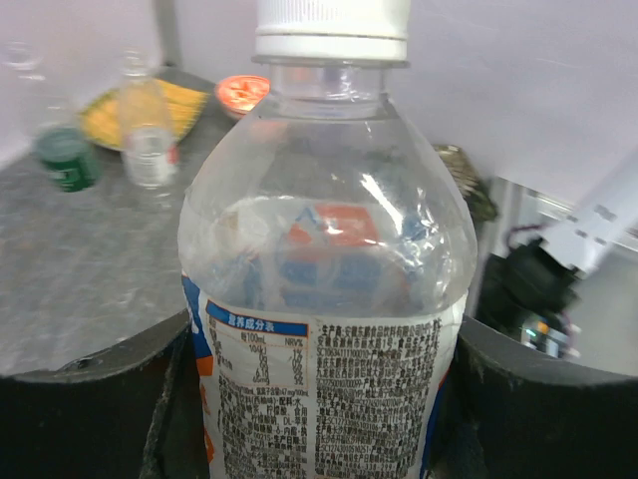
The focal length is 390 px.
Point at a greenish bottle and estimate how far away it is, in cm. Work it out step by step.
Pixel: (66, 161)
Opposite edges: (23, 127), (70, 105)
Size in pixels = √((70 - 23)² + (127 - 105)²) = 52 px
True size ≈ 5.7 cm
Distance from the camera = focal length · true size / size in pixels = 390 · 5.7 / 52 = 42.8 cm
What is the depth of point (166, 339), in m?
0.089
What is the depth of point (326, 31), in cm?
7.2
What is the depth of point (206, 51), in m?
0.809
